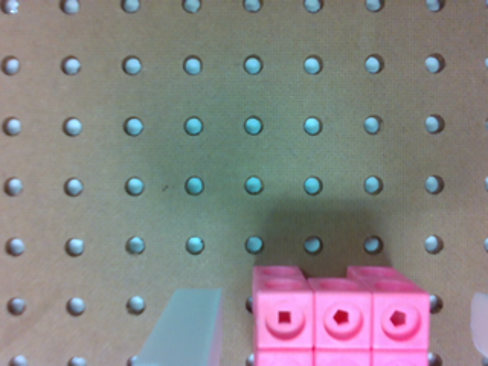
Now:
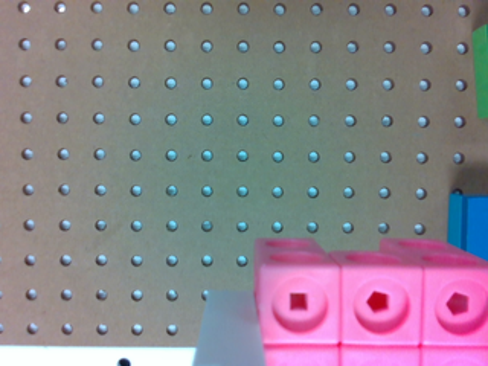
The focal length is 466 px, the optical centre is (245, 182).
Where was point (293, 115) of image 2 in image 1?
[338, 115]
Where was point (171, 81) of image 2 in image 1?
[132, 62]
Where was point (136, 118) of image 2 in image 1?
[74, 125]
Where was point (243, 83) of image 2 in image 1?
[253, 63]
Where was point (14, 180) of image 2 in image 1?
out of view
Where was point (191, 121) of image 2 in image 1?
[167, 128]
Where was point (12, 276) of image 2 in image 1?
out of view
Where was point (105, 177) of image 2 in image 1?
[24, 225]
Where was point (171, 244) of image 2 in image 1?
[136, 336]
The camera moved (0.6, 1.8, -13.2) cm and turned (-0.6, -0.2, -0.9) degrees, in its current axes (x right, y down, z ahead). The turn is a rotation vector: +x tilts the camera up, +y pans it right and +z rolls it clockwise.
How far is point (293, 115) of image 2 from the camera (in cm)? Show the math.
In image 1: (338, 115)
Lens distortion: small
Corrected for the turn = (338, 115) rotated by (0.6, 0.2, 0.9) degrees = (341, 111)
Disparity in x = 341 - 293 = 48 px
Pixels from centre = 341 - 245 = 96 px
Depth = (focal length * move right - pixels from centre * move ahead) / disparity = (466 * 0.6 - 96 * (-13.2)) / 48 = (279.6 - (-1267.2)) / 48 = 1546.8 / 48 = 32.2 cm
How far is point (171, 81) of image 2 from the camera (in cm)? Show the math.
In image 1: (132, 62)
Lens distortion: small
Corrected for the turn = (132, 62) rotated by (0.6, 0.2, 0.9) degrees = (135, 55)
Disparity in x = 135 - 171 = -36 px
Pixels from centre = 135 - 245 = -110 px
Depth = (focal length * move right - pixels from centre * move ahead) / disparity = (466 * 0.6 - (-110) * (-13.2)) / (-36) = (279.6 - 1452) / (-36) = -1172.4 / (-36) = 32.6 cm
